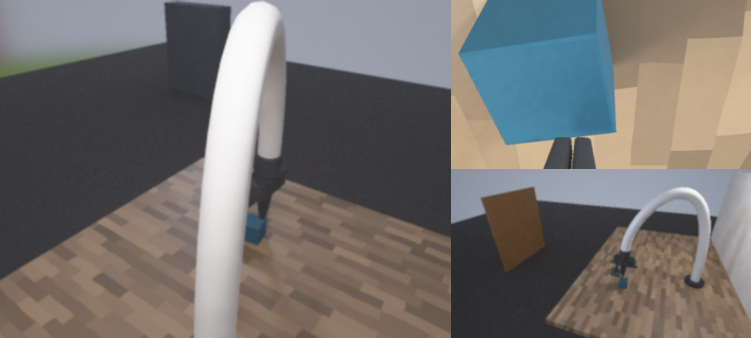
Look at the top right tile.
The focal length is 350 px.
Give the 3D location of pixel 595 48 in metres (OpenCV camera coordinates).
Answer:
(-0.002, -0.010, 0.101)

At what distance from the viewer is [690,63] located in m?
0.15

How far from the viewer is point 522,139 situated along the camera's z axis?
125 millimetres

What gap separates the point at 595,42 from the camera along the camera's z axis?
100mm

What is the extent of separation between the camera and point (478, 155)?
19.4cm

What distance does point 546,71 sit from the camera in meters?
0.11

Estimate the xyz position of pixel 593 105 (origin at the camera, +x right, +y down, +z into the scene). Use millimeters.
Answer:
(-3, 7, 115)

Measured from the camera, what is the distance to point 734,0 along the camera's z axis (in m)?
0.14

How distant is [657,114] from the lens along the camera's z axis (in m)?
0.17

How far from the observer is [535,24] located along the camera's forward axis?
10.9cm

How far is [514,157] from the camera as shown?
0.639 feet

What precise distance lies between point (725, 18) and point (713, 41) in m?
0.01

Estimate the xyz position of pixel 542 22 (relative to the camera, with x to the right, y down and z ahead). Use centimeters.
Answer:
(-1.8, -1.9, 10.9)
